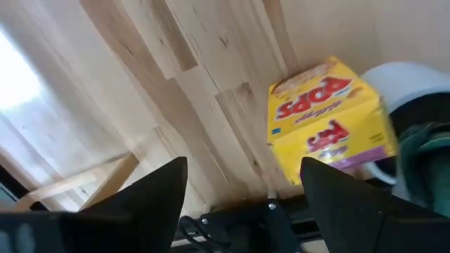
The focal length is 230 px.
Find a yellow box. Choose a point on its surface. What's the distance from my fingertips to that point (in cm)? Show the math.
Where the fingertips would meet: at (247, 168), depth ≈ 11.0 cm
Yellow box: at (328, 124), depth ≈ 14.1 cm
Forward = object depth − fingertip depth = 14.1 − 11.0 = 3.1 cm
Right of the fingertips ≈ 5.4 cm
Down from the fingertips ≈ -2.2 cm
Straight-line distance = √(forward² + right² + down²) = √(3.1² + 5.4² + (-2.2)²) = 6.6 cm
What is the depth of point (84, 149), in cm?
34.4
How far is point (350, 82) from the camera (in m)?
0.17
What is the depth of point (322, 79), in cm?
19.7
